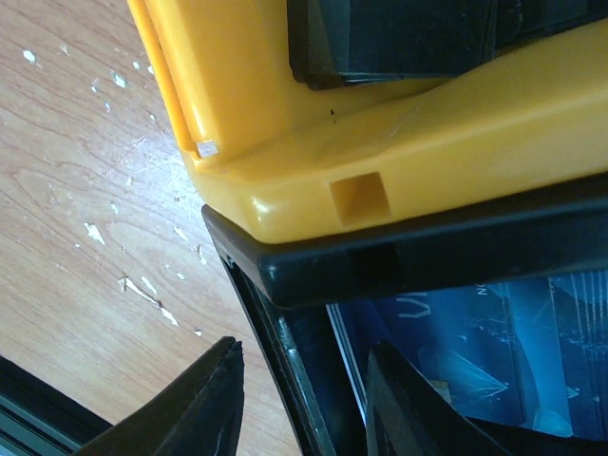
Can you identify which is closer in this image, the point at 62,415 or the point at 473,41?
the point at 473,41

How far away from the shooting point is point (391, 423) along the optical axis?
0.230 feet

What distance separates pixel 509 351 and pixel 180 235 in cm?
12.9

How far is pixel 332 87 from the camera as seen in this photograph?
0.113 meters

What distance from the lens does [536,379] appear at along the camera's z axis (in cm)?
11.4

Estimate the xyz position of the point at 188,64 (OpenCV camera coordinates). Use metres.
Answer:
(-0.027, -0.037, 0.085)

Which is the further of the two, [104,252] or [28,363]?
[28,363]

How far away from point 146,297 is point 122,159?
0.219 feet

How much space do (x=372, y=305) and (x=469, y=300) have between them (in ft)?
0.099

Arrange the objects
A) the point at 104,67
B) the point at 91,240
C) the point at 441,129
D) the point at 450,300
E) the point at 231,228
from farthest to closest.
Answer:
1. the point at 91,240
2. the point at 104,67
3. the point at 450,300
4. the point at 231,228
5. the point at 441,129

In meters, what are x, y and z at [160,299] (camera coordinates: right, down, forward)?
(-0.068, 0.035, 0.175)

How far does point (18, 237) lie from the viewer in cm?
18.5

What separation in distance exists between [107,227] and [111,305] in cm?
4.4

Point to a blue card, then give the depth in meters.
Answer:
(475, 332), 0.117 meters

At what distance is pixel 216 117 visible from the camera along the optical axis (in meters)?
0.089

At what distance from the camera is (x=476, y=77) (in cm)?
7.8

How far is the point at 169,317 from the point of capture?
0.178 m

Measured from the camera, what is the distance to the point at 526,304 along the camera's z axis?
0.108 metres
